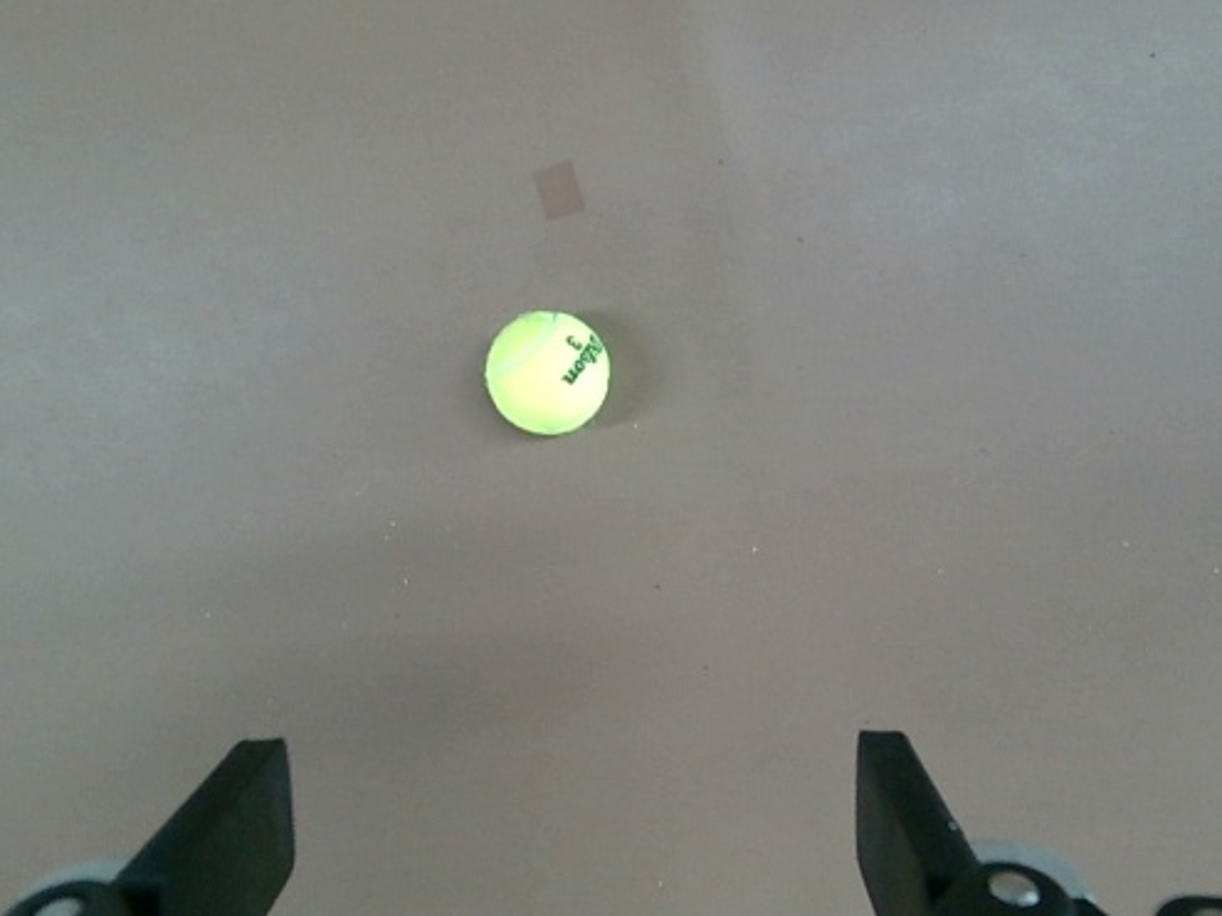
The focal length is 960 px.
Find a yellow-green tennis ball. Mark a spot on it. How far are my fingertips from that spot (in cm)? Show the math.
Where the fingertips would meet: pixel (579, 757), depth: about 16.4 cm
Yellow-green tennis ball: pixel (546, 371), depth: about 50.7 cm
Ahead = object depth - fingertip depth = 50.7 - 16.4 = 34.3 cm
Right of the fingertips: about -3.9 cm
Down from the fingertips: about -7.5 cm
Distance = sqrt(ahead^2 + right^2 + down^2) = sqrt(34.3^2 + (-3.9)^2 + (-7.5)^2) = 35.3 cm
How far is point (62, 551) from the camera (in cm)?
58.7
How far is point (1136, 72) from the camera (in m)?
0.537
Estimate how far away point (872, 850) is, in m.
0.136
